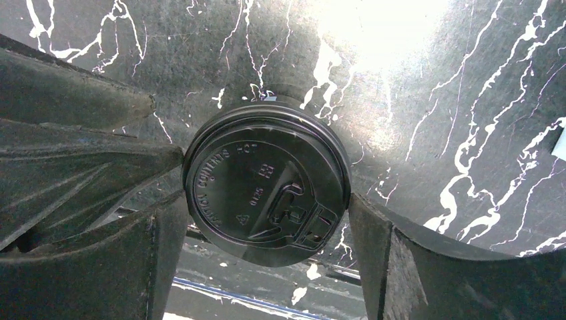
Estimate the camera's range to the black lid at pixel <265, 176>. Around 13.7cm.
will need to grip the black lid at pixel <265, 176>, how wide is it Around 8.1cm.
